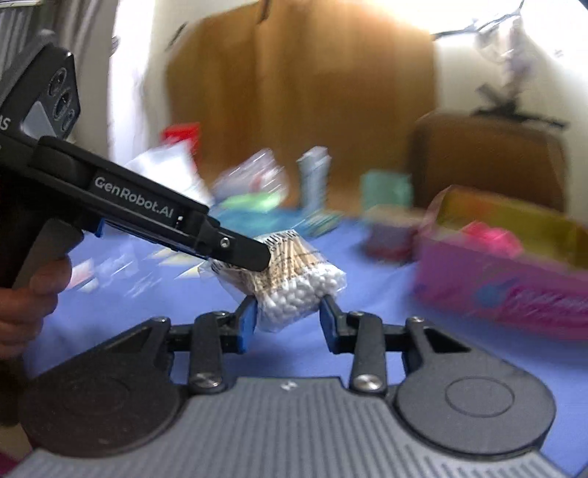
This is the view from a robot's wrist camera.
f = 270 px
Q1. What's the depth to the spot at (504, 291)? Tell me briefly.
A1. 179 millimetres, roughly.

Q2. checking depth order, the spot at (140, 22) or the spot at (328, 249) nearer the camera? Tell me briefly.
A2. The spot at (328, 249) is nearer.

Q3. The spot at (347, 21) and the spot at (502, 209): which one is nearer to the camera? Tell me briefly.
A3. The spot at (502, 209) is nearer.

